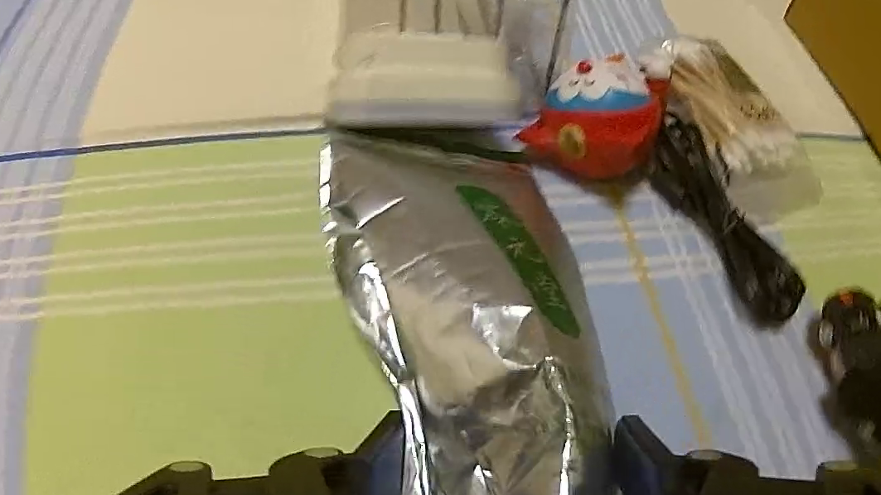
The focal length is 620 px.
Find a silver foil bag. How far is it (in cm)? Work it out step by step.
Pixel: (452, 263)
Edges: (387, 374), (595, 339)
Apparent span = sqrt((595 - 387)^2 + (374 - 339)^2) = 211 px
True span ≈ 5.2 cm
Depth = focal length * true span / apparent span = 620 * 5.2 / 211 = 15.3 cm
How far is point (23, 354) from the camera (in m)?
0.157
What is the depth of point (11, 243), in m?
0.174
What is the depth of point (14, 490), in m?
0.135
